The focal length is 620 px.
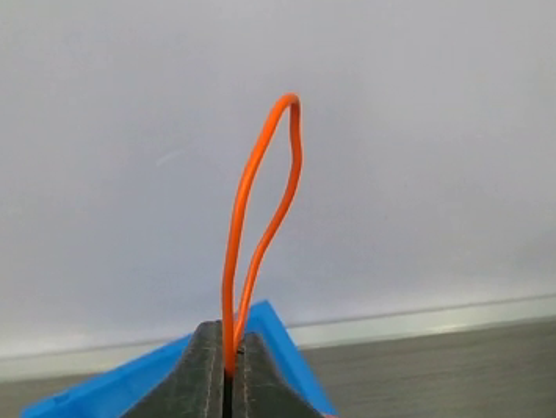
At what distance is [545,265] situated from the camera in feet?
1.846

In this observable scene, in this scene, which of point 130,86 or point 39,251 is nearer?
point 130,86

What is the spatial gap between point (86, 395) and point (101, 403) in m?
0.017

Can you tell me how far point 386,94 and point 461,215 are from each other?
140 millimetres

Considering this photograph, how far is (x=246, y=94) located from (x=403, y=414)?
0.967 ft

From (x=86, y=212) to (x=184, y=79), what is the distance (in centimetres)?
14.6

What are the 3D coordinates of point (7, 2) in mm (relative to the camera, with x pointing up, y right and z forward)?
(121, -160, 363)

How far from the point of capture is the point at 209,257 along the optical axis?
1.733 ft

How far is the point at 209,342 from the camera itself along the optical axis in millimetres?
129

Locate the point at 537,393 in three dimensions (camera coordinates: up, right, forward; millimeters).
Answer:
(-155, 217, 511)

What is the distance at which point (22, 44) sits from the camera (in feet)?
1.253

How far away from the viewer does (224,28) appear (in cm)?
38.6

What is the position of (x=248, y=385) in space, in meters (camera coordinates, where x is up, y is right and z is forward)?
(-0.030, -0.005, 0.102)

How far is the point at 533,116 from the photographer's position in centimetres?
44.8

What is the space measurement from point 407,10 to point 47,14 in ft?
0.709

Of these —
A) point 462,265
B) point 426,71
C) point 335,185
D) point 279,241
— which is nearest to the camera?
point 426,71

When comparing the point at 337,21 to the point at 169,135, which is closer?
the point at 337,21

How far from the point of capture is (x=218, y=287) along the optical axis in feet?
1.826

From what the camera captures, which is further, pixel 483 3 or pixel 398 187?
pixel 398 187

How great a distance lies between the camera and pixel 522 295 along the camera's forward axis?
1.920 feet

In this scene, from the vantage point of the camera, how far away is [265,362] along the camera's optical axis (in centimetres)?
11.6

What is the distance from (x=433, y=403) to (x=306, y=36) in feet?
1.045

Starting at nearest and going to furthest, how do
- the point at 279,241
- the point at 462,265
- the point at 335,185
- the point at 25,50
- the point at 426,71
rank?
the point at 25,50 < the point at 426,71 < the point at 335,185 < the point at 279,241 < the point at 462,265
